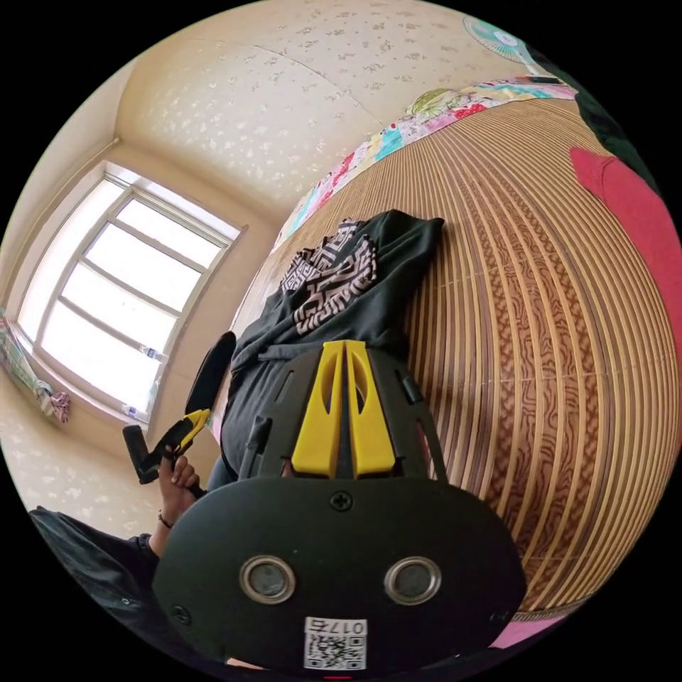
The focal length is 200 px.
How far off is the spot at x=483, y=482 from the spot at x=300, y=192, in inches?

69.6 inches

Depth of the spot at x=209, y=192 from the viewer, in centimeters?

120.5 centimeters

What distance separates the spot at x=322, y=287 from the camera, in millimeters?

237 millimeters

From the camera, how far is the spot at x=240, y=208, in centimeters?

139.3 centimeters

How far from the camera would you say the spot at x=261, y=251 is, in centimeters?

150.3 centimeters

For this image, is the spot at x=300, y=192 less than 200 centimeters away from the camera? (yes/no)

yes

